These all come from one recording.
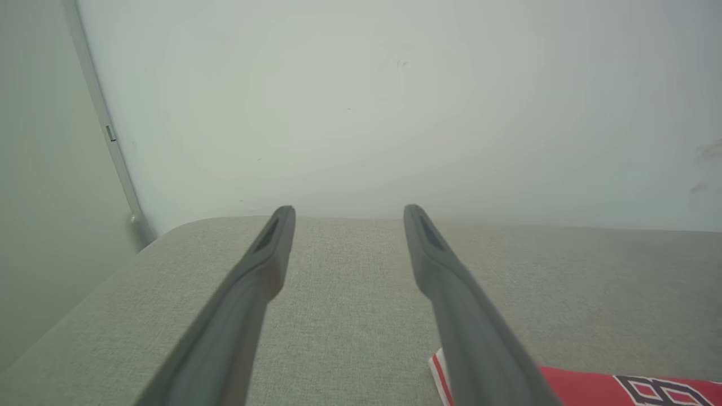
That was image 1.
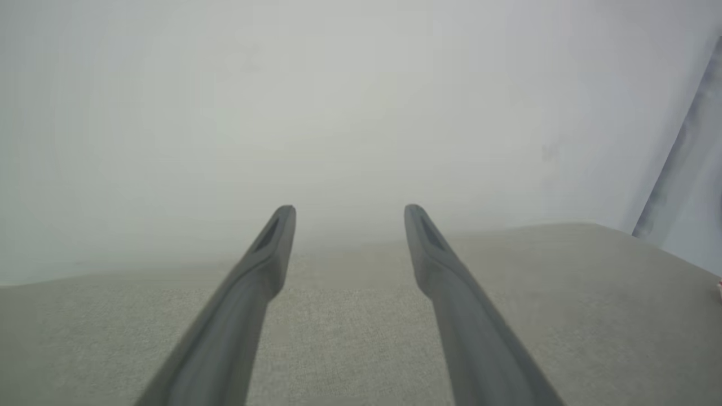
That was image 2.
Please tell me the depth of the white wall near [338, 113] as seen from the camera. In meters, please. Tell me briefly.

Approximately 0.519 m.

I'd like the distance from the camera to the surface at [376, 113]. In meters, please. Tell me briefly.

The surface at [376, 113] sits about 0.539 m away.

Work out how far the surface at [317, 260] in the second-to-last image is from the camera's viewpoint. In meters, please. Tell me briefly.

Close to 0.358 m.

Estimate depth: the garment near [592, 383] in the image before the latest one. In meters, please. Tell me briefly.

The garment near [592, 383] in the image before the latest one sits about 0.204 m away.

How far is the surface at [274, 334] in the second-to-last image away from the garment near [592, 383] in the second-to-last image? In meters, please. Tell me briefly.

Around 0.265 m.

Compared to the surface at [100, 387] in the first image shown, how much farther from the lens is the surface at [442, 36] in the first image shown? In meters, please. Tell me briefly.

Looks like 0.312 m.

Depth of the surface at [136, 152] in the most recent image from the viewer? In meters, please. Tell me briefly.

0.454 m or so.

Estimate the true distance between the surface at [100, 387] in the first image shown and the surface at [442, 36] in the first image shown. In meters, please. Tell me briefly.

Straight line: 0.662 m.

